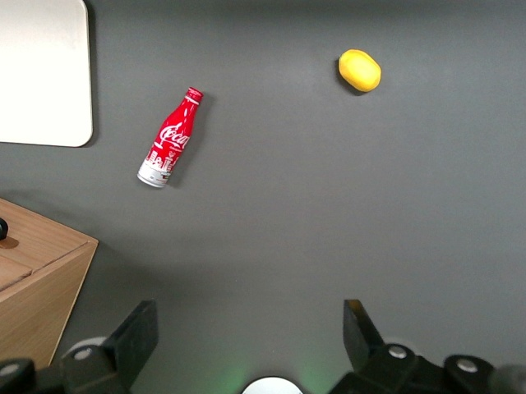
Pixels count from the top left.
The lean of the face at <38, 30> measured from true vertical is 90°.
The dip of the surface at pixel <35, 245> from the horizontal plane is 90°.
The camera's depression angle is 79°.
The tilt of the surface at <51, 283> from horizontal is 88°.
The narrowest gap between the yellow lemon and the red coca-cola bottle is 9.5 inches.
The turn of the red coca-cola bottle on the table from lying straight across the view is 59°.
